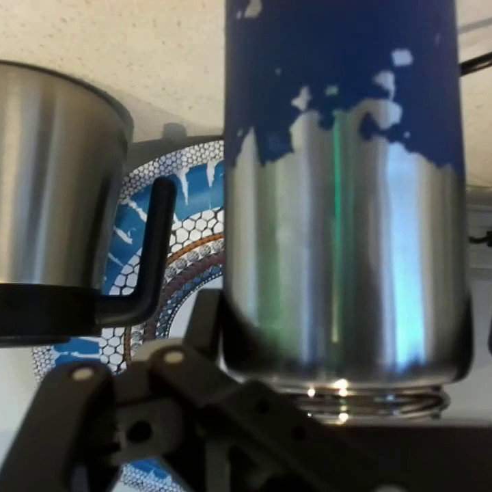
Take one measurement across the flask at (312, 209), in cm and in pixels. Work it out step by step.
Real size ~ 6.9 cm
Endpoints: (225, 209), (465, 209)
Size in pixels = 465 - 225 = 240 px
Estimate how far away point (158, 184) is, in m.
0.403
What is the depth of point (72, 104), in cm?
34.1
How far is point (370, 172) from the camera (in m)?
0.131
